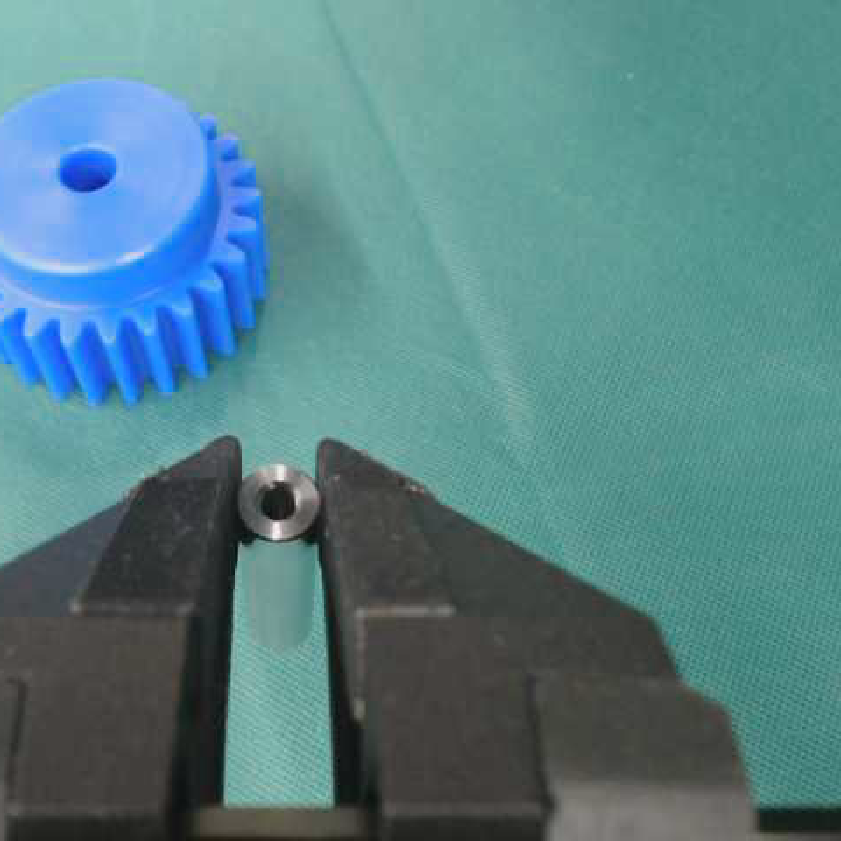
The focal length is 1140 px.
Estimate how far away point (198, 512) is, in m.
0.12
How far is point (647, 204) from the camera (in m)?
0.31
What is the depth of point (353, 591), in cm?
10.9
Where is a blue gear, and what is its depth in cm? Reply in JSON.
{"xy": [102, 240], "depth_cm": 25.6}
